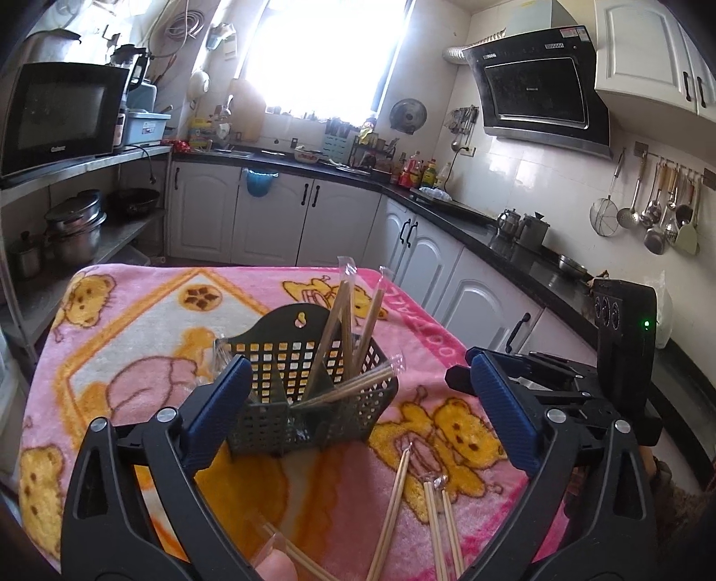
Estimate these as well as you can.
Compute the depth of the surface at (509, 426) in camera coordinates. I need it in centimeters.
7.3

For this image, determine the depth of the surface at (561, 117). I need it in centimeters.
81.7

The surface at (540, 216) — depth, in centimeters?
102.0

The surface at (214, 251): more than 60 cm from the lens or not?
yes

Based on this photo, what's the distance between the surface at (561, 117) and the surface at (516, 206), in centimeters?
56.3

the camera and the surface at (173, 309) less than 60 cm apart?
yes

